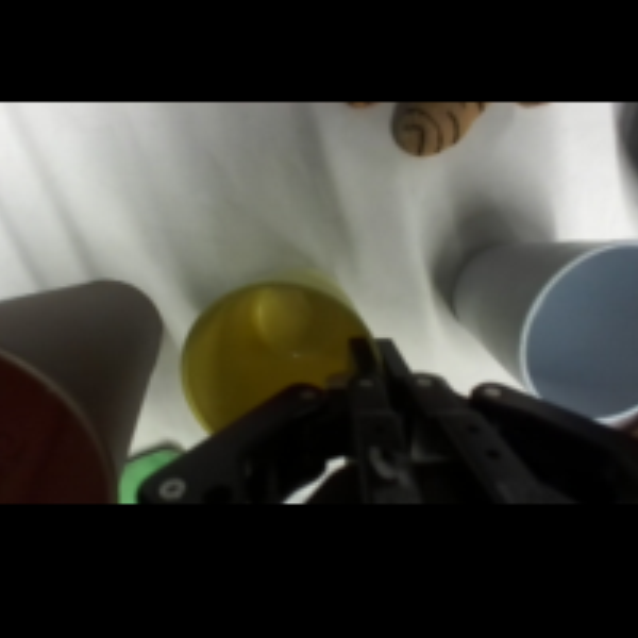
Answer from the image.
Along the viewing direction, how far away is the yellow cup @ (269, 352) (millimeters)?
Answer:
Depth: 212 mm.
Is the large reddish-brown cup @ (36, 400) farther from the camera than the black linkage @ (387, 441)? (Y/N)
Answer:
Y.
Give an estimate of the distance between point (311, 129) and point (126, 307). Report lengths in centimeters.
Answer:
My estimate is 13 cm.
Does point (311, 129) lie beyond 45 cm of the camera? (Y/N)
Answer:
N.
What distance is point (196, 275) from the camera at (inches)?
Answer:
It's about 8 in away.
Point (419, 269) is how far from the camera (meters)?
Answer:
The camera is 0.22 m from point (419, 269).
